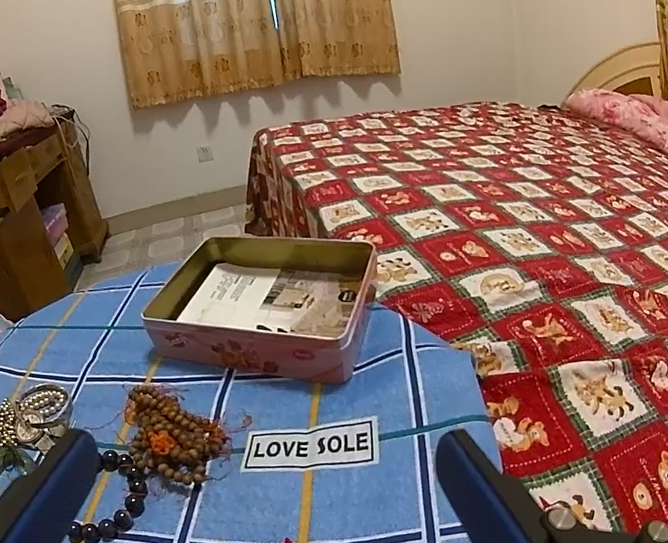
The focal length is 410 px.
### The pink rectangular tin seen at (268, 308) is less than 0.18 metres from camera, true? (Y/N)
N.

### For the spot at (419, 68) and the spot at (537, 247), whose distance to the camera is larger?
spot at (419, 68)

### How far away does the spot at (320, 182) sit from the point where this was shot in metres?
0.794

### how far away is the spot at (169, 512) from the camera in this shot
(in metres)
0.225

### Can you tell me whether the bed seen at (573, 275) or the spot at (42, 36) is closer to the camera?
bed seen at (573, 275)

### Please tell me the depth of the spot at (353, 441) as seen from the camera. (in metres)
0.271

